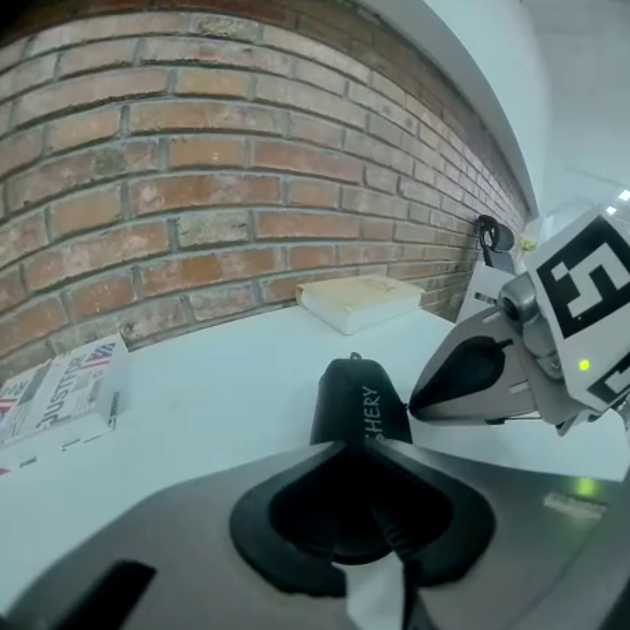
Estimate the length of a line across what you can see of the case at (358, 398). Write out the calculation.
True size ≈ 6.2 cm
Endpoints: (317, 398), (399, 398)
Size in pixels = 399 - 317 = 82 px
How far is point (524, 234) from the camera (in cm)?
173.2
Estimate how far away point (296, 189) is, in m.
0.31
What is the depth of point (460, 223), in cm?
71.5
